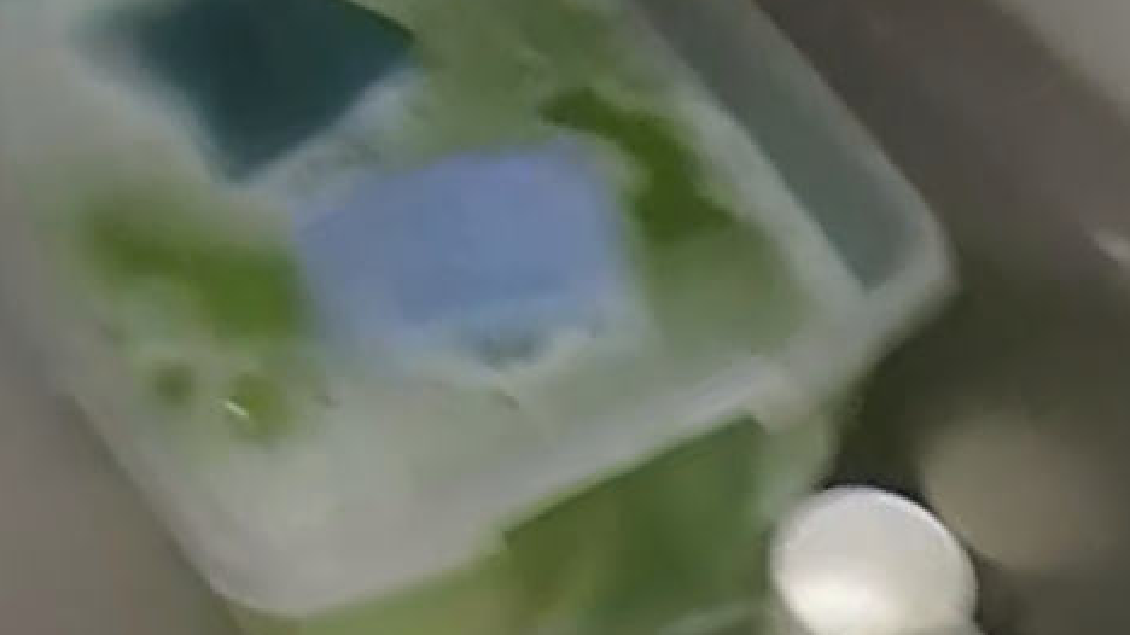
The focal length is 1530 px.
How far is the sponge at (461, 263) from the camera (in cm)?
49.2
